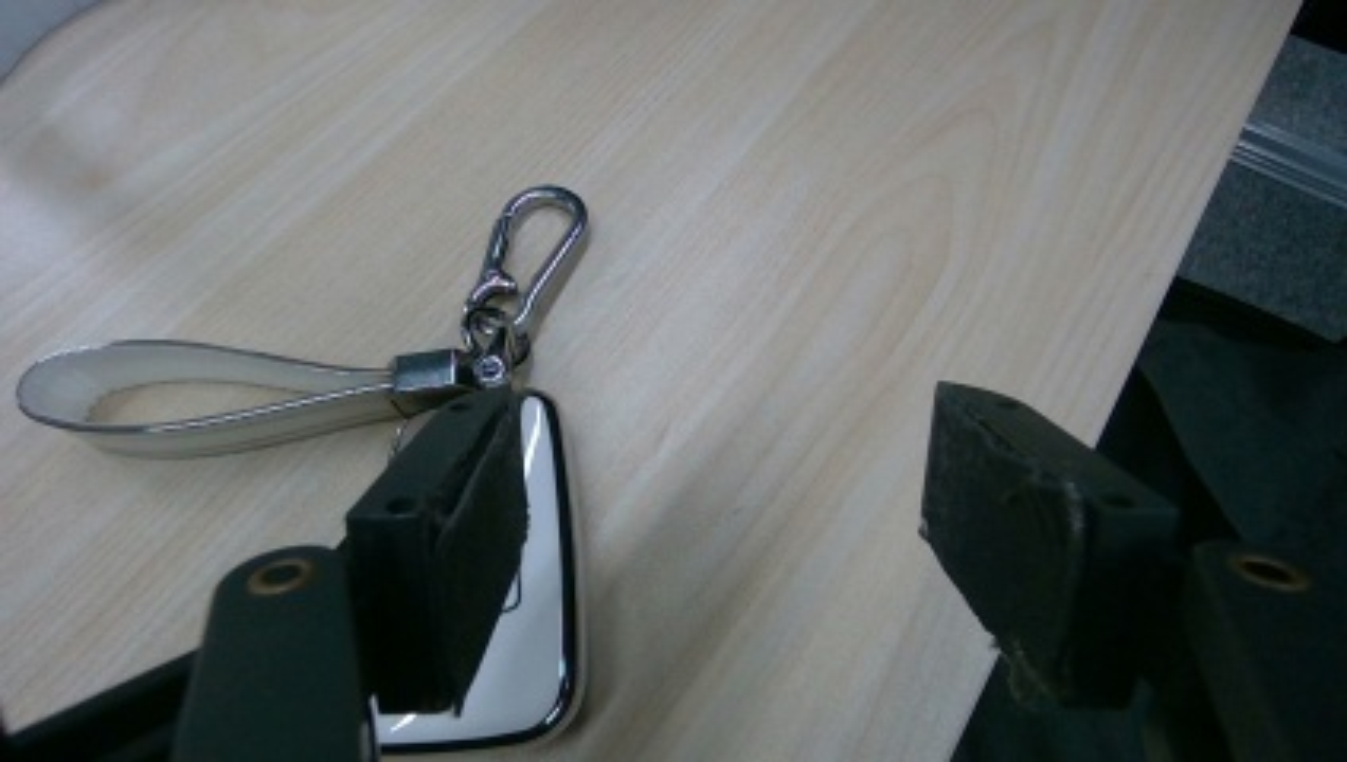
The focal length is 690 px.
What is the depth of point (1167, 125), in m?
0.197
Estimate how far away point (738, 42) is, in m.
0.206
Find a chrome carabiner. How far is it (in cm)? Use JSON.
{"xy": [487, 315], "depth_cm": 15.8}
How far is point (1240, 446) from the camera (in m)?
0.247
